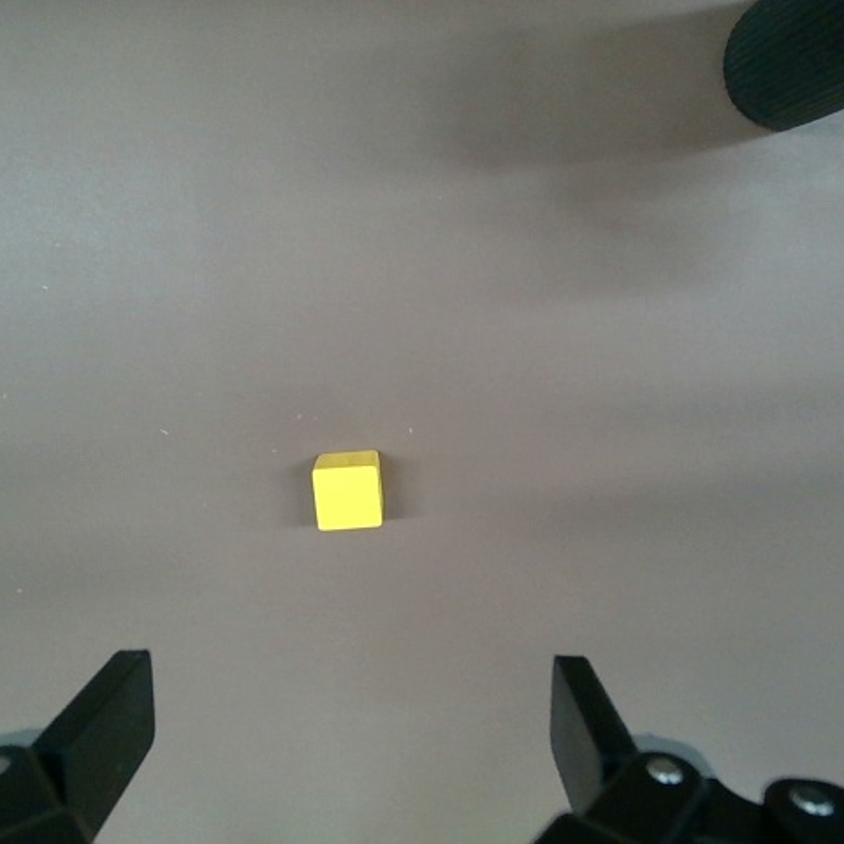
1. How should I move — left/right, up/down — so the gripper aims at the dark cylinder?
254 mm right and 248 mm up.
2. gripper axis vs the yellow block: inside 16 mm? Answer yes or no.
No.
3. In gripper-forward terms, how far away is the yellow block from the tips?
About 347 mm.
